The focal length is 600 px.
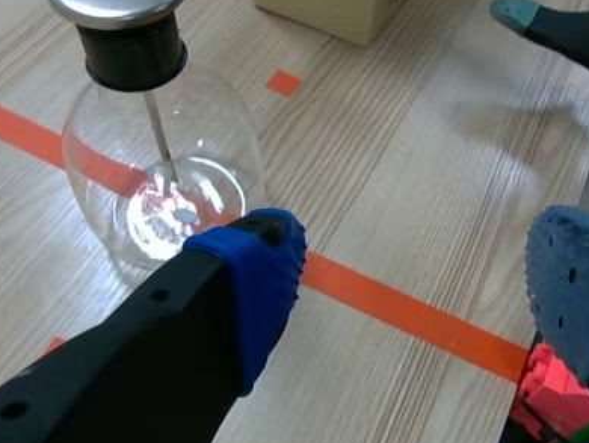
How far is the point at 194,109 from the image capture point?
0.269 metres

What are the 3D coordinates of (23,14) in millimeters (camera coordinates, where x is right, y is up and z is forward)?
(-192, 148, 444)

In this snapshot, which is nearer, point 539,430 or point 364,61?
point 539,430

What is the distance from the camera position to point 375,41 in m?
0.421

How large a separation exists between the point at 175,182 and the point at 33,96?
0.176 metres

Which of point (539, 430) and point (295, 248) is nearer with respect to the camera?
point (295, 248)

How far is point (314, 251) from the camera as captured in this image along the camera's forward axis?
13.12 inches

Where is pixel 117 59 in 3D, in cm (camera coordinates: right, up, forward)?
(-6.6, 6.1, 23.2)

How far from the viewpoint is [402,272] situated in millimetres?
324

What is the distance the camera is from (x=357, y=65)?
409 millimetres

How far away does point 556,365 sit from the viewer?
0.260 metres

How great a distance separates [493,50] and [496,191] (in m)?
0.126

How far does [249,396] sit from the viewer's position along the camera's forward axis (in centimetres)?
29.2

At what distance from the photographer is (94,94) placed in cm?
26.6

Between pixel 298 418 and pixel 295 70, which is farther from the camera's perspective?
pixel 295 70

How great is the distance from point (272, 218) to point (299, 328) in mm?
187

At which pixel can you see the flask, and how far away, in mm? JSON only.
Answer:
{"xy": [153, 138], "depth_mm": 266}

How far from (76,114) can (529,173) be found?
25.6 centimetres
